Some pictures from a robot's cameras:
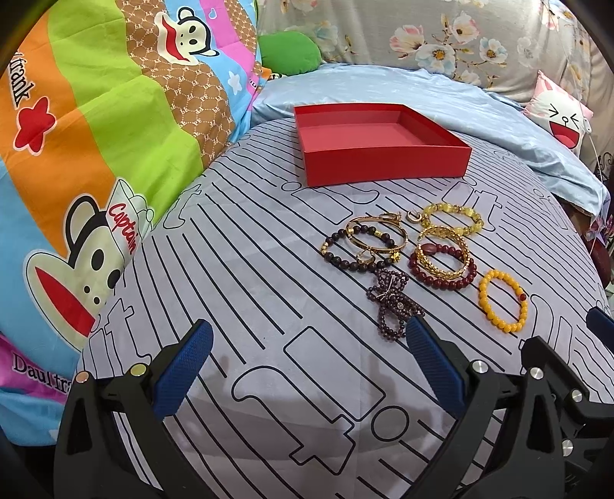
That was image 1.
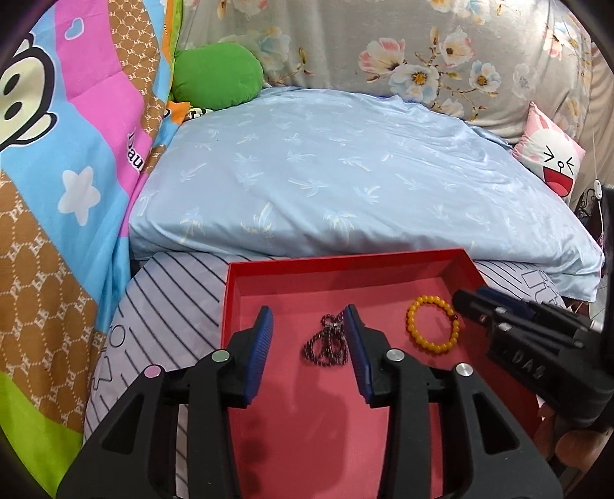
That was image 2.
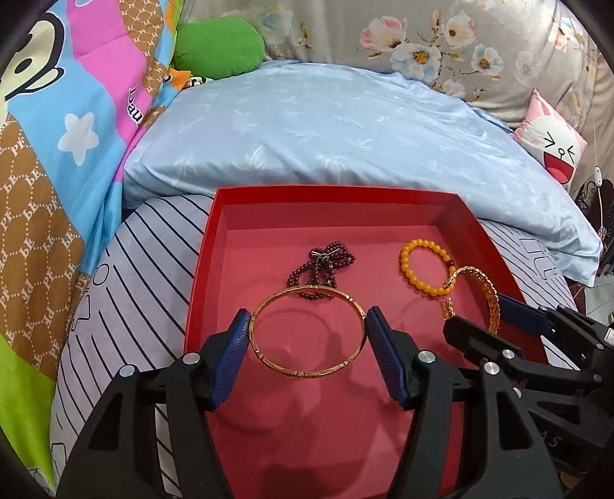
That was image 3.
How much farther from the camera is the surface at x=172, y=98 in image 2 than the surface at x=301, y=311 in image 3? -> 34.5 cm
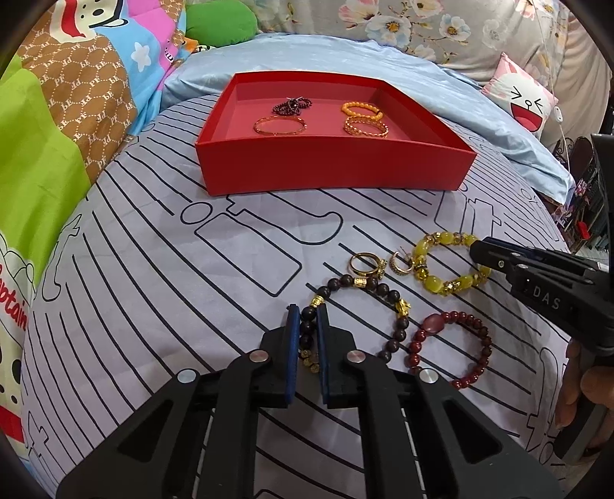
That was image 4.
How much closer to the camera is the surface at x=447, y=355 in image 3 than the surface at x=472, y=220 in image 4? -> 3.8 cm
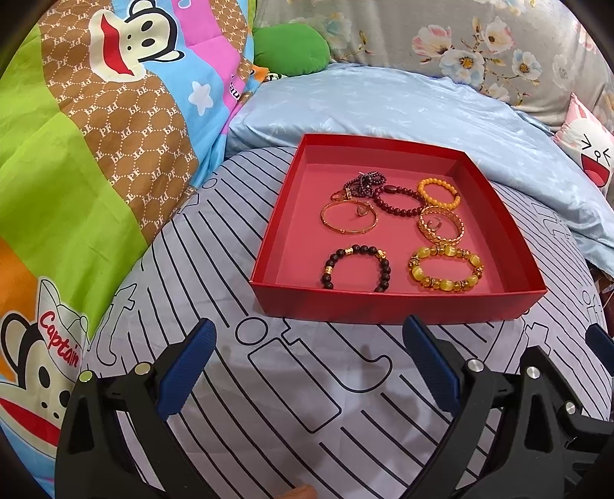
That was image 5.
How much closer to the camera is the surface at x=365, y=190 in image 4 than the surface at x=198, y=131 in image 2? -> 25.1 cm
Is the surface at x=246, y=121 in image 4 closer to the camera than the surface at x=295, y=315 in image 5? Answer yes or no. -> No
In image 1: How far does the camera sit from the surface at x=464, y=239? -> 21.2 cm
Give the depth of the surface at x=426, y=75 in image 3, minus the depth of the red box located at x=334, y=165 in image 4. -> 53.2 cm
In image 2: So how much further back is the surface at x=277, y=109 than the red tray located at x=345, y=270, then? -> 36.5 cm
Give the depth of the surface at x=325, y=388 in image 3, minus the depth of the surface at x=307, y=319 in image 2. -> -7.3 cm
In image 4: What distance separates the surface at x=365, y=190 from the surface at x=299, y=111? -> 17.1 cm
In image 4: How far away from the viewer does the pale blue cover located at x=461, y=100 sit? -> 41.9 cm
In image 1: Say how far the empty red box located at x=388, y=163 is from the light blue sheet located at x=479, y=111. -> 57.9 cm
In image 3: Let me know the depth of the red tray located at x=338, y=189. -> 19.5 cm
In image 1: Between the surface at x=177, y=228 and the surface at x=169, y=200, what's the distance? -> 7.4 cm
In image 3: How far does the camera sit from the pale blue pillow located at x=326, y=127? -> 30.5 cm
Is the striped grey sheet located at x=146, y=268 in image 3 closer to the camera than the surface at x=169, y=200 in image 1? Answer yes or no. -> Yes
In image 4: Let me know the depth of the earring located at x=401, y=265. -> 15.1 cm
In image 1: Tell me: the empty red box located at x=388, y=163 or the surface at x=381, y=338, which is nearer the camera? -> The surface at x=381, y=338
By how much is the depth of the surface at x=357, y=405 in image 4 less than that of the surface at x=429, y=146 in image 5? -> 21.0 cm
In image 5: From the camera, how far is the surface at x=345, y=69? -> 73.6 cm
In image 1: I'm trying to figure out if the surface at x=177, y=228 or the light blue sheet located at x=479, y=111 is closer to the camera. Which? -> The surface at x=177, y=228
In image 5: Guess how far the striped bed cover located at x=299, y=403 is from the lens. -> 13.7 cm
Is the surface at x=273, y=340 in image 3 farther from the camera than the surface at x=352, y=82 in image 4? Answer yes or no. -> No
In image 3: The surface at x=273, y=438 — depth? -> 10.9 cm
